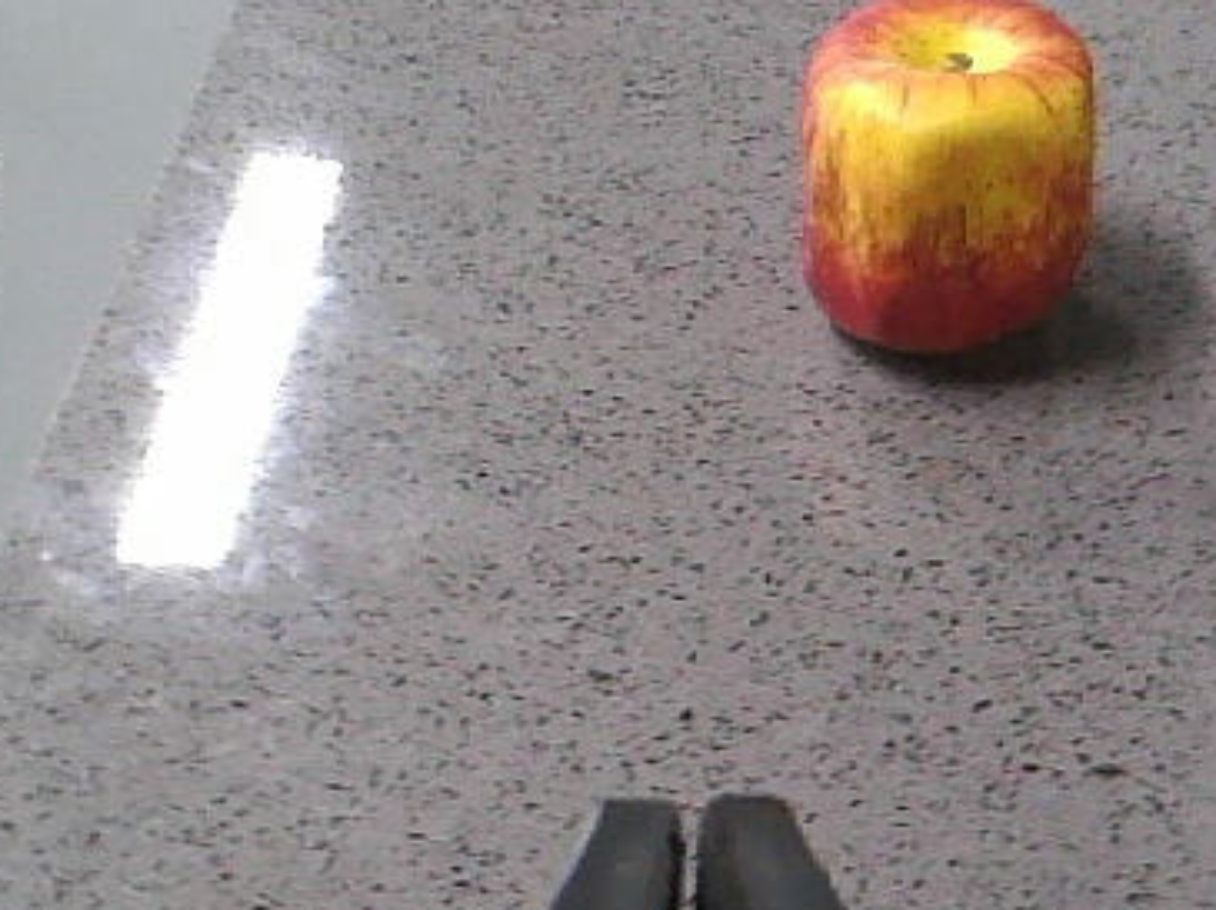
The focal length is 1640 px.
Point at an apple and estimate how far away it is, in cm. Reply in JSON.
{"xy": [951, 101], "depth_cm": 32.6}
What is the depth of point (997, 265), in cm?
34.2
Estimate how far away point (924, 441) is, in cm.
35.4
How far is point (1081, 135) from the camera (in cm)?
33.4
